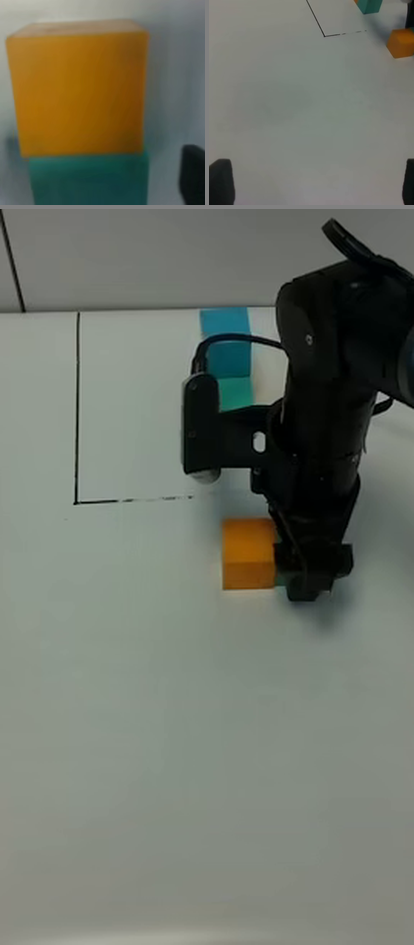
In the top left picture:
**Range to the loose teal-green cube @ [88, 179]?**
3.9 inches

